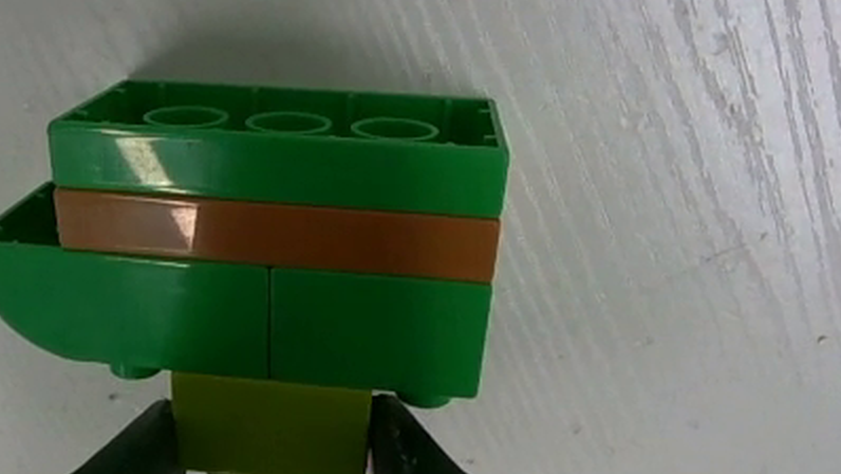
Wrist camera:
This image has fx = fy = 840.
> To land on the sorted green lego seen at (x=284, y=144), should the green brick seen at (x=404, y=335) move up or down on screen?
up
> In which horizontal direction must the sorted green lego seen at (x=284, y=144) be translated to be centred in the frame?
right
